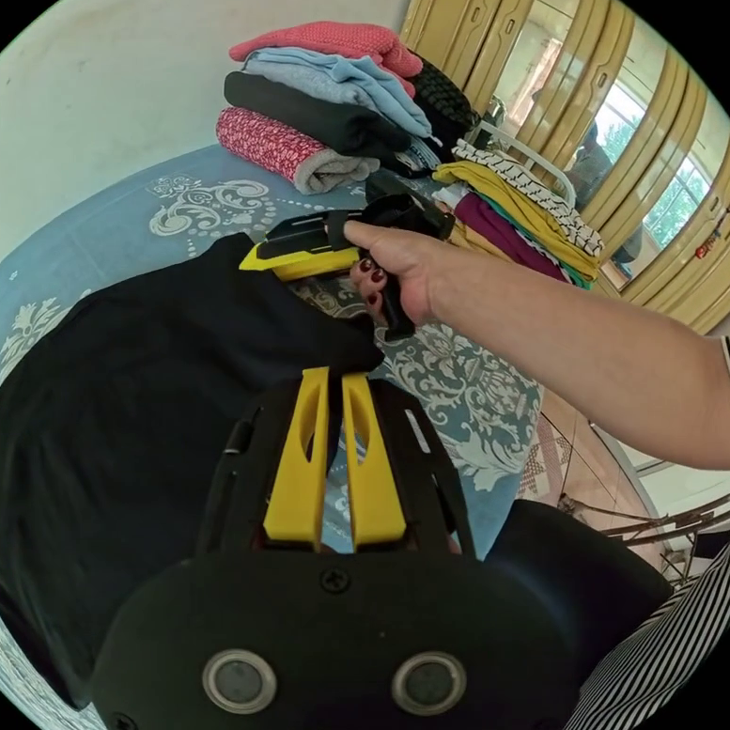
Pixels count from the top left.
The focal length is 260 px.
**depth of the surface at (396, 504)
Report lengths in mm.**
I'd say 68 mm.

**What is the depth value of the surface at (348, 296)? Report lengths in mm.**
Roughly 349 mm from the viewpoint.

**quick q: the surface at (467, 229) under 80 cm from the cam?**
Yes.

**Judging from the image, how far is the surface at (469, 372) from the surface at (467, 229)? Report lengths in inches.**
They're about 13.4 in apart.

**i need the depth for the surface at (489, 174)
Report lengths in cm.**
It's 42.7 cm away.

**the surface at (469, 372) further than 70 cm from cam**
No.

